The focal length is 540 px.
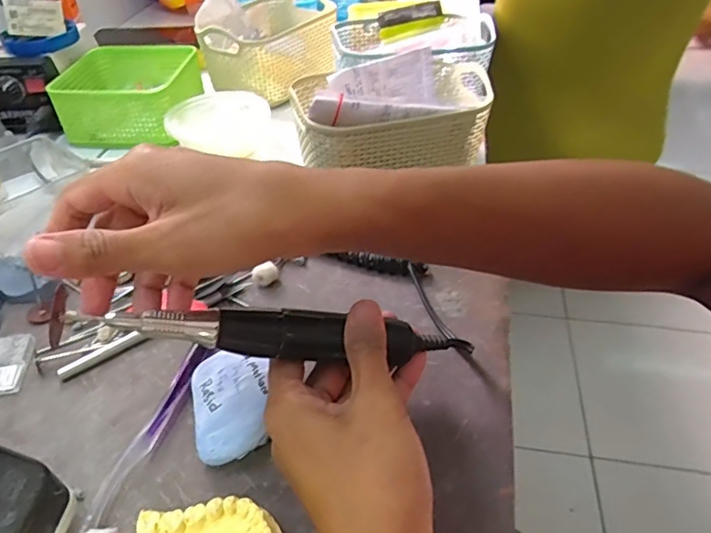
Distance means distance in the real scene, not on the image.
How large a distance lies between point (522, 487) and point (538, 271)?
3.102 ft

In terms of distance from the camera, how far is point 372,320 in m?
0.274

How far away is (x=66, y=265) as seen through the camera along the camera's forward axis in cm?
21.7

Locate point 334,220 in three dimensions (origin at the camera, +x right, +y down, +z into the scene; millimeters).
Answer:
(-9, -20, 236)

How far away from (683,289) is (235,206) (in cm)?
27.1

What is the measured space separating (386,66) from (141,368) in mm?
350

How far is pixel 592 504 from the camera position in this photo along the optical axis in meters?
1.103

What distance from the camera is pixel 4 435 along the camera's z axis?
306 mm

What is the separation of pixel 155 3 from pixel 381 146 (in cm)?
69.7

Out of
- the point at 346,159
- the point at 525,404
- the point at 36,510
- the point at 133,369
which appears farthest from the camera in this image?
the point at 525,404

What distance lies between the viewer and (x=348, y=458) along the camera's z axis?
22.9 cm

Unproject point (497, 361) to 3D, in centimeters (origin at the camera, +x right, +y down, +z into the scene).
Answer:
(9.2, 6.2, 35.2)

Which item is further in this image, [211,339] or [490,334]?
[490,334]

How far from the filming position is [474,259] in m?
0.302

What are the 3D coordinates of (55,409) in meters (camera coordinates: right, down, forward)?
(-0.184, 0.087, 0.321)

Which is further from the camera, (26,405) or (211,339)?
(26,405)

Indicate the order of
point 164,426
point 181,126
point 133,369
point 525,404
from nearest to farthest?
1. point 164,426
2. point 133,369
3. point 181,126
4. point 525,404

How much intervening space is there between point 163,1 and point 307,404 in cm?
84.2

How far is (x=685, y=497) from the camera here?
1.109m

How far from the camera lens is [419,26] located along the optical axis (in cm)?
62.0

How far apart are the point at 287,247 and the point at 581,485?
3.703 ft

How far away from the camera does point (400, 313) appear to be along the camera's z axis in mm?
383

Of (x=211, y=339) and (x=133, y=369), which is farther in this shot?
(x=133, y=369)
